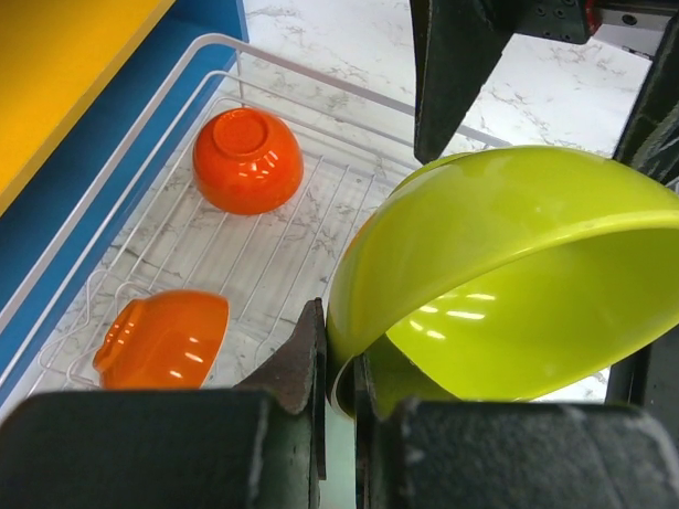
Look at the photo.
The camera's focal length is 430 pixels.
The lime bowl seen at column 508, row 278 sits 16.3 cm from the camera.
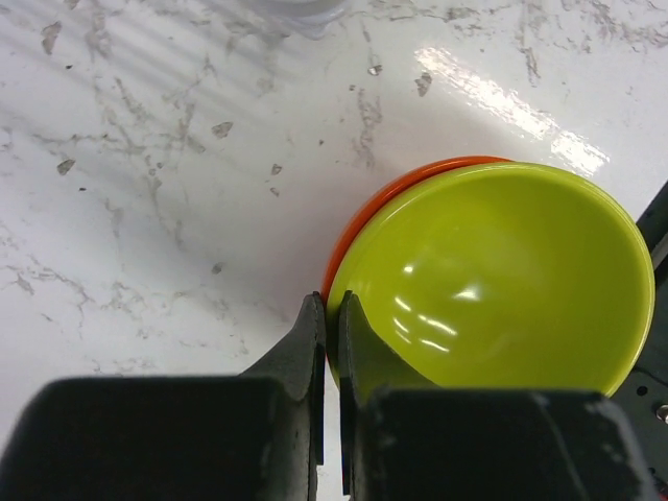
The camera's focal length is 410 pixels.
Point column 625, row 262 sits 13.8 cm from the camera.
